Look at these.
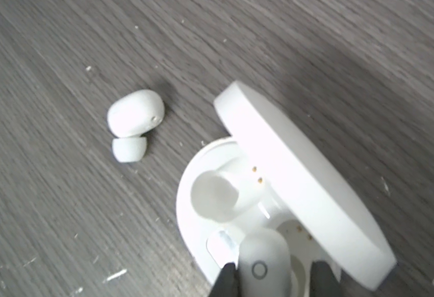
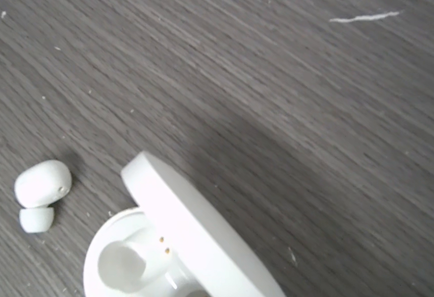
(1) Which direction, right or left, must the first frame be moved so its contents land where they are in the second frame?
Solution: left
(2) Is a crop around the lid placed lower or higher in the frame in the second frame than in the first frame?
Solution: lower
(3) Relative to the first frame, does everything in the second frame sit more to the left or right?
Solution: left
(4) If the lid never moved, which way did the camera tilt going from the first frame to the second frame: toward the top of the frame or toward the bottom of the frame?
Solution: toward the top of the frame
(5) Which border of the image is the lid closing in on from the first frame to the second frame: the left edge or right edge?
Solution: left edge
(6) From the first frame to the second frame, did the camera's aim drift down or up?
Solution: up
